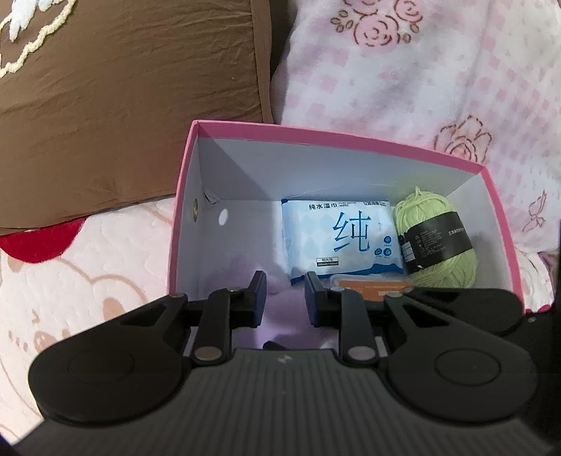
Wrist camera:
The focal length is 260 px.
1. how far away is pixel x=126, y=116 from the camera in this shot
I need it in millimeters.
Roughly 161 millimeters from the viewpoint.
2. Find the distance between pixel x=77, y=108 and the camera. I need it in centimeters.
Depth: 14.0 centimeters.
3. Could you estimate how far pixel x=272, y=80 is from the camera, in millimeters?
233 millimeters, roughly.
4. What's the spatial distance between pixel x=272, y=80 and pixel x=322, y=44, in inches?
approx 2.6 inches
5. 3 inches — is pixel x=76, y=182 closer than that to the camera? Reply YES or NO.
NO
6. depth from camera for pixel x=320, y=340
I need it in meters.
About 0.216 meters.
